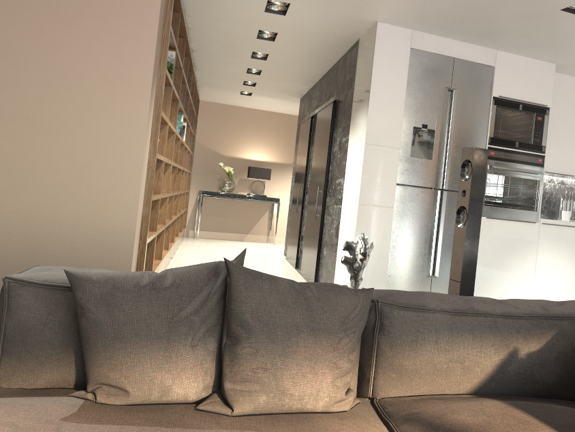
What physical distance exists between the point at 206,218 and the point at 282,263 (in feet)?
10.6

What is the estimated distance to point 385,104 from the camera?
4.99m

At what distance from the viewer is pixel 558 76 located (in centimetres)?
576

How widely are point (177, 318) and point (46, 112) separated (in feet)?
9.28

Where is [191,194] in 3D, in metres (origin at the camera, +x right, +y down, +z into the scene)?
(-1.72, -0.40, 11.27)

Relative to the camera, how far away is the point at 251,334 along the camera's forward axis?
1.59 m

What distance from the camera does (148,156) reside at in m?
4.36

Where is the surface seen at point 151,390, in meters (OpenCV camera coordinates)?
(-0.33, 0.43, 1.58)

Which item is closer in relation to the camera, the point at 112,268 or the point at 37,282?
the point at 37,282

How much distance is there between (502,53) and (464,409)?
14.4ft

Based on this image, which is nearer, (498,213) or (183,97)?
(498,213)

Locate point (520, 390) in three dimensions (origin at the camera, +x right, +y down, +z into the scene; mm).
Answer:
(754, 568, 1884)

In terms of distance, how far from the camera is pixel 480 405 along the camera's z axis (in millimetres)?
1701

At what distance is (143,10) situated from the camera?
404 centimetres

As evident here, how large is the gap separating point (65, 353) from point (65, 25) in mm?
2861

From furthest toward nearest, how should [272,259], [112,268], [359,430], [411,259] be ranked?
1. [272,259]
2. [411,259]
3. [112,268]
4. [359,430]

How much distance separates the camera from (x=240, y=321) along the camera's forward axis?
5.25 ft

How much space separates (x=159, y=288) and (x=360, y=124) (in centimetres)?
377

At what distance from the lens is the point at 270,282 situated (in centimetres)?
166

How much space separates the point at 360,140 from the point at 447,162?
2.68 feet

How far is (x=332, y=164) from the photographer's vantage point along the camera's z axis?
20.5ft

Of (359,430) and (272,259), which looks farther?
(272,259)

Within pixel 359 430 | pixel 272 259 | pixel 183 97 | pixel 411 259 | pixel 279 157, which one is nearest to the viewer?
pixel 359 430
